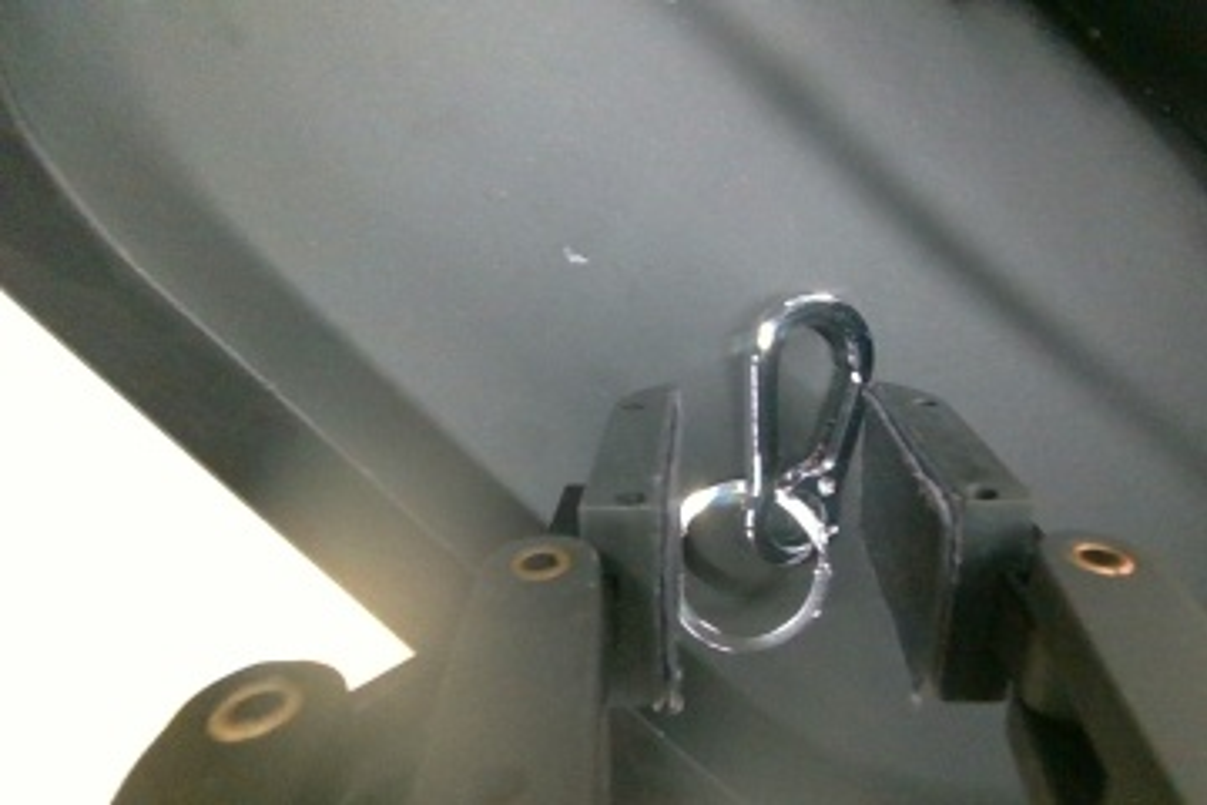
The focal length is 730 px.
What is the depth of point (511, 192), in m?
0.130
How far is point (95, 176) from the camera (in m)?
0.128
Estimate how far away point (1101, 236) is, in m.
0.133
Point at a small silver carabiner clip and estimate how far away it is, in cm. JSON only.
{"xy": [813, 477], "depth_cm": 13.6}
